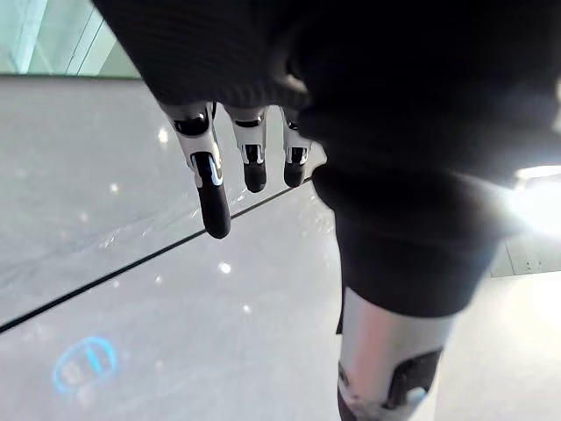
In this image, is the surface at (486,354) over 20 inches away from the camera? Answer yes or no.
Yes.
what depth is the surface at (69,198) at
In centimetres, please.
About 25.1 centimetres from the camera.
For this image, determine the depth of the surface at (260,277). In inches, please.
Depth: 16.2 inches.
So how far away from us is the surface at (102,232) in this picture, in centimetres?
Estimated at 26.4 centimetres.
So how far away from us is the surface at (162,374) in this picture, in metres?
Roughly 0.270 metres from the viewpoint.
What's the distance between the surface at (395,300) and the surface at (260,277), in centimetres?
Just about 35.7 centimetres.
